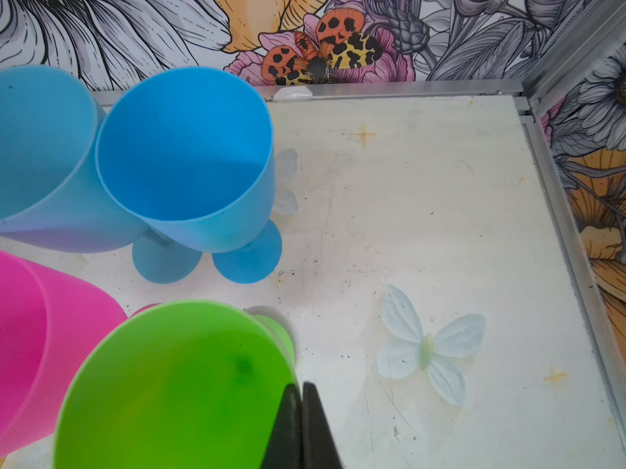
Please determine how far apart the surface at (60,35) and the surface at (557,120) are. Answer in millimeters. 636 millimeters
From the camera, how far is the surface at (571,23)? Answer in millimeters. 341 millimeters
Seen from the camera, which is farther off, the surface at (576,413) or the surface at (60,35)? the surface at (60,35)
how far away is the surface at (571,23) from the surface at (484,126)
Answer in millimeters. 137 millimeters
